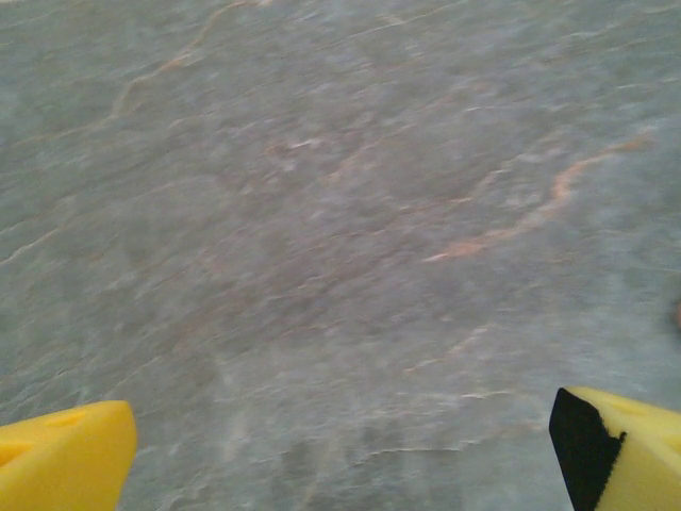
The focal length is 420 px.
Tell me how far into the scene pixel (83, 394) sits, measured from the camera. Answer in meters.
0.232
What's the camera's distance to pixel (338, 478) (meters)?
0.204
Estimate the distance from the camera to pixel (332, 466). Answer in meters.
0.206
Which of these two is further from the camera: pixel (78, 190), pixel (616, 273)?
pixel (78, 190)
Estimate the camera's range to pixel (38, 145). Answer in meters.
0.314
Tell me the distance between the camera and pixel (374, 99). Answer in meters.
0.305
